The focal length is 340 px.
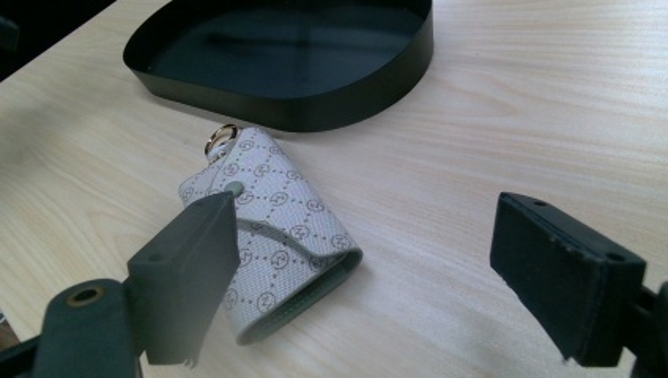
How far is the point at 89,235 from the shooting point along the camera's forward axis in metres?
0.23

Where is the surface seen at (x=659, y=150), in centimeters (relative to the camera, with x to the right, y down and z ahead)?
(14.7, -1.7, 15.3)

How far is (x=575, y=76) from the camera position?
0.628ft

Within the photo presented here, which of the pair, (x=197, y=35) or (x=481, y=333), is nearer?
(x=481, y=333)

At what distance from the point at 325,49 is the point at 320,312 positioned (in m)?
0.20

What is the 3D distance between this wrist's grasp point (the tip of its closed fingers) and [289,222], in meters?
0.05

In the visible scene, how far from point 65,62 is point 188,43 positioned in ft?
0.68

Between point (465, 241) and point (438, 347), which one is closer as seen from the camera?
point (438, 347)

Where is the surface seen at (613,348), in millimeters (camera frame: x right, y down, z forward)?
(54, 31, 65)

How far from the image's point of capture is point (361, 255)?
152mm

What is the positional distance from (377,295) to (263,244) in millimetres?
55

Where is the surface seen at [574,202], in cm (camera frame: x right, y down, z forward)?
(10.6, 0.6, 15.0)

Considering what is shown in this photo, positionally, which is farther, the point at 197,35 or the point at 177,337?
the point at 197,35

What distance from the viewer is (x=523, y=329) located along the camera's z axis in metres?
0.13

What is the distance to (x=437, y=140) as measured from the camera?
19.2cm

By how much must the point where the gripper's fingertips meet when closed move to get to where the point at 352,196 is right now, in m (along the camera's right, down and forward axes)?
(0.001, -0.003, 0.073)

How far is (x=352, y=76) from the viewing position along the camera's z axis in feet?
0.80

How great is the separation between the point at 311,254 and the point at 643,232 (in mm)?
133

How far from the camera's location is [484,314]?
0.441 feet

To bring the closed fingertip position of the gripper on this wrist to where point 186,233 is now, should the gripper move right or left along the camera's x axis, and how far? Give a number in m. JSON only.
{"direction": "left", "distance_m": 0.040}

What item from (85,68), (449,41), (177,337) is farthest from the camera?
(85,68)

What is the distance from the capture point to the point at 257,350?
15.0 centimetres

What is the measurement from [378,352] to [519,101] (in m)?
0.15

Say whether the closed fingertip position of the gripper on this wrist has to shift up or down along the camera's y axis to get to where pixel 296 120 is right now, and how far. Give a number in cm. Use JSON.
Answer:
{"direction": "up", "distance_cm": 5.0}

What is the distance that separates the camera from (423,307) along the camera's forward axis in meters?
0.14

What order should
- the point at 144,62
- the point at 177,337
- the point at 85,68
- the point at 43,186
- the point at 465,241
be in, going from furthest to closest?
1. the point at 85,68
2. the point at 144,62
3. the point at 43,186
4. the point at 465,241
5. the point at 177,337

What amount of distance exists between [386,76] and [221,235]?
15.2 cm
